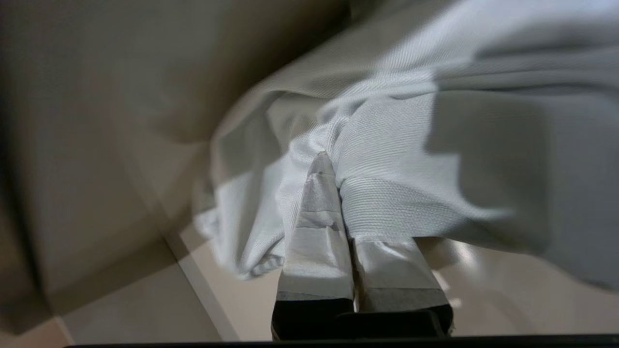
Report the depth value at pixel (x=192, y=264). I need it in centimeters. 48.2
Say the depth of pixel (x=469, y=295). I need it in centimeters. 22.7
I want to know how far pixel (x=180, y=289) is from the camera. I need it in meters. 0.493
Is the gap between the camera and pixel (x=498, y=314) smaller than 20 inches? Yes
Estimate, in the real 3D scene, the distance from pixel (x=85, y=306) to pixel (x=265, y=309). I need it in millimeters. 245
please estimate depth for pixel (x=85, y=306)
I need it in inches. 16.3
